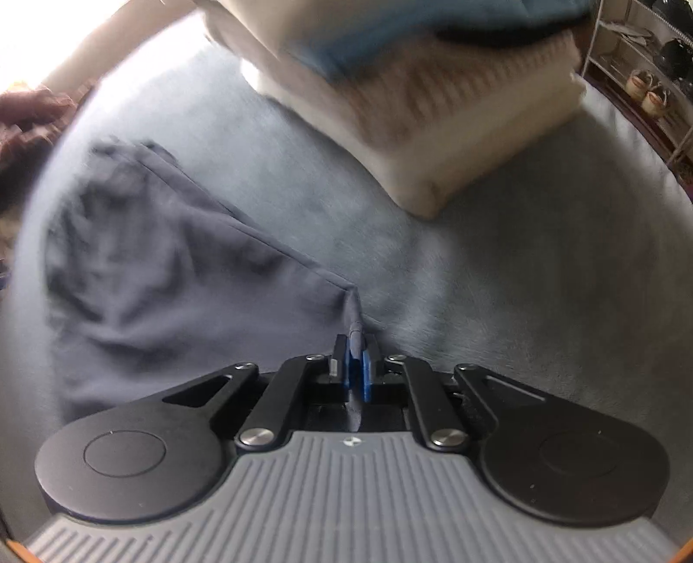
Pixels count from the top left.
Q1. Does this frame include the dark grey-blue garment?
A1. Yes.

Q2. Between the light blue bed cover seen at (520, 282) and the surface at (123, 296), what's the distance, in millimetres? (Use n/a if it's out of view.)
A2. Roughly 304 mm.

